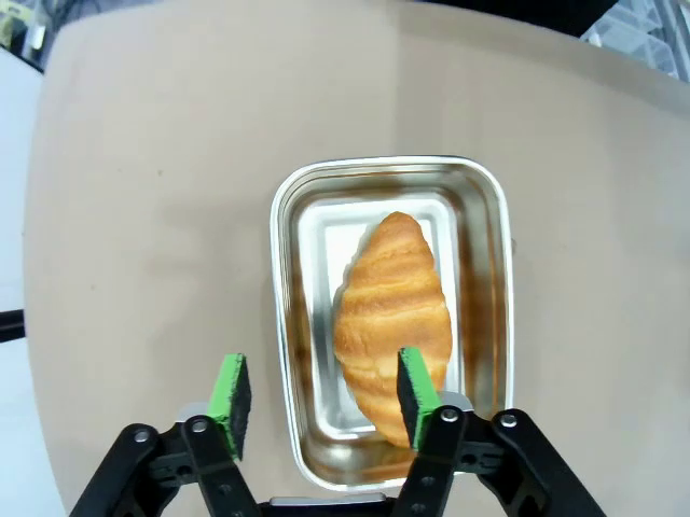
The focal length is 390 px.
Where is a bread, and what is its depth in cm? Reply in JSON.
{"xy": [391, 309], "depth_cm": 20.6}
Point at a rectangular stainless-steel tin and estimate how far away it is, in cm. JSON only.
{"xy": [329, 205], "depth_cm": 24.9}
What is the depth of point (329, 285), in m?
0.25
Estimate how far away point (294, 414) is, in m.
0.20
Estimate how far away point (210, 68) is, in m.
0.24
